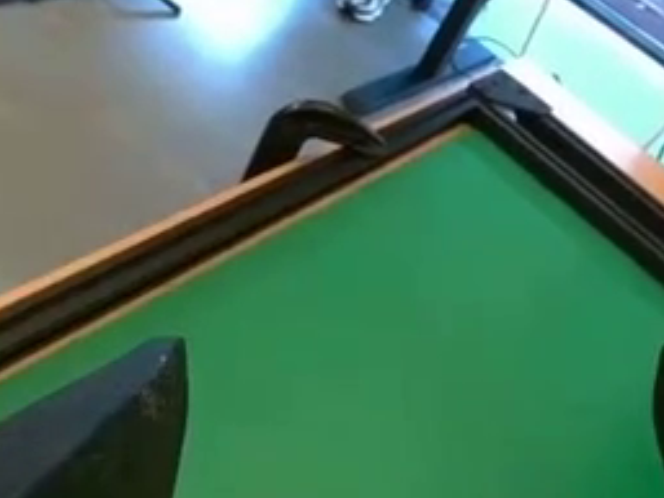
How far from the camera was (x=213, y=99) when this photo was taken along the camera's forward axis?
1967 millimetres

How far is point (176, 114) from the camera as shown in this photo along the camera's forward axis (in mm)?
1881

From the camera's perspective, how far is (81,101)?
5.861 ft

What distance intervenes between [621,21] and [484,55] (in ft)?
2.679

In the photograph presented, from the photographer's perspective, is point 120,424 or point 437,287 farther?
point 437,287

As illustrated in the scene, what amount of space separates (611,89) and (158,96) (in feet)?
5.091

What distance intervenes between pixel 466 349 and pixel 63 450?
0.460 meters

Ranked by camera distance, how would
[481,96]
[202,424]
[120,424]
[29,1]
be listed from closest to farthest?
1. [120,424]
2. [202,424]
3. [481,96]
4. [29,1]

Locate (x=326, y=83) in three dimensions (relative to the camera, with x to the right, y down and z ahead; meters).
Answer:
(-0.015, -0.435, 2.193)

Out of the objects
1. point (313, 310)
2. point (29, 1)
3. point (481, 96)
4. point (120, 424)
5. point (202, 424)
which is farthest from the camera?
point (29, 1)

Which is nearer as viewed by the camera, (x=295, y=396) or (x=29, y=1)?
(x=295, y=396)

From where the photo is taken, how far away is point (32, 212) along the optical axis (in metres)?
1.528

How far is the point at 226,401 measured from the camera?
0.426 m

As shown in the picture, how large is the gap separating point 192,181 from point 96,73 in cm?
37.1

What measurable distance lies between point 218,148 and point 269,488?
4.955ft

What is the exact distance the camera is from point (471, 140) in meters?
0.685

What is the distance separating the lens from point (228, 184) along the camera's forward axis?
178.9 cm

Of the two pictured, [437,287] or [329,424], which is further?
[437,287]

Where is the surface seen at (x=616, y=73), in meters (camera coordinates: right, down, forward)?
(0.964, -0.597, 2.833)

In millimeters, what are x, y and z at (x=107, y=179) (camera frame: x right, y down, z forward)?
(-448, -139, 1661)

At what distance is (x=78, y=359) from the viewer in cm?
41.0

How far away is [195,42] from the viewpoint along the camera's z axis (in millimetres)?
2096
